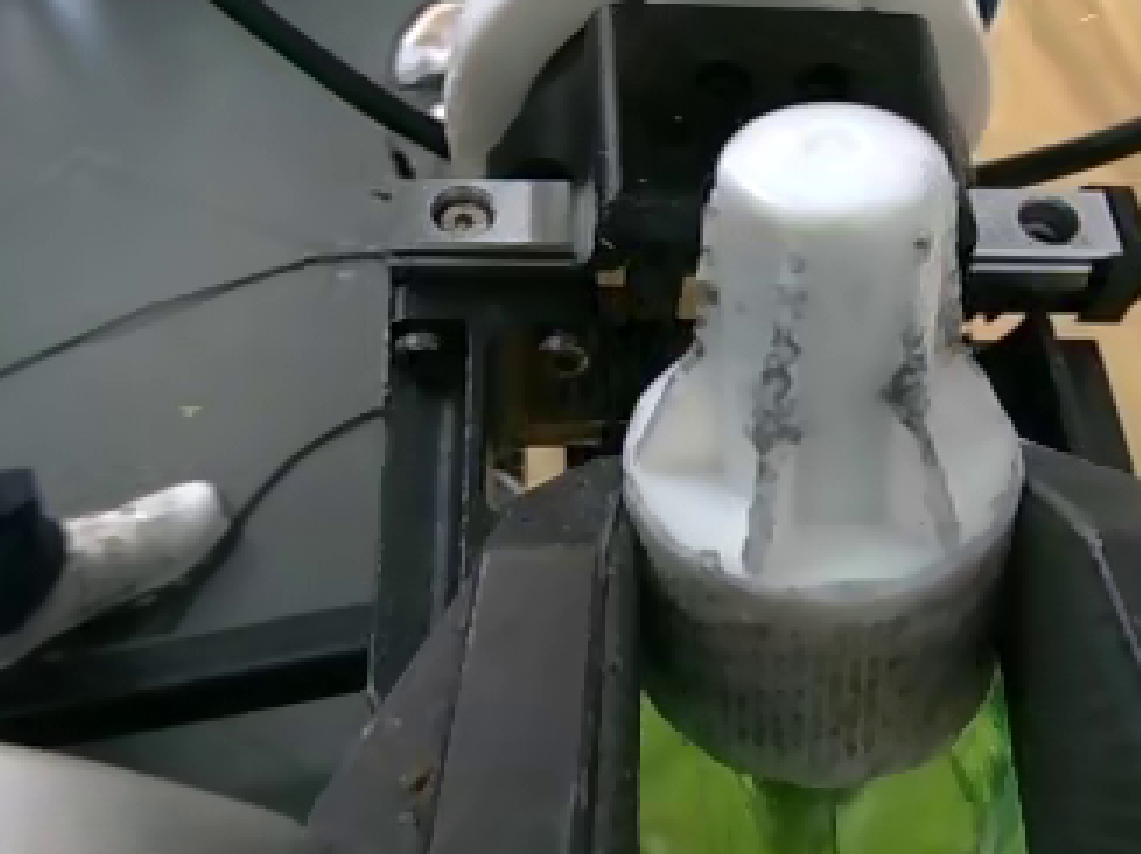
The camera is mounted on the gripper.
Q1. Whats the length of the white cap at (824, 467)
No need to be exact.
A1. It's about 44 millimeters long.

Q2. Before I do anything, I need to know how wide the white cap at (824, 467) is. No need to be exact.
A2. Just about 25 millimeters.

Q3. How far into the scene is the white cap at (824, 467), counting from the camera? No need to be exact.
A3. Roughly 81 millimeters.

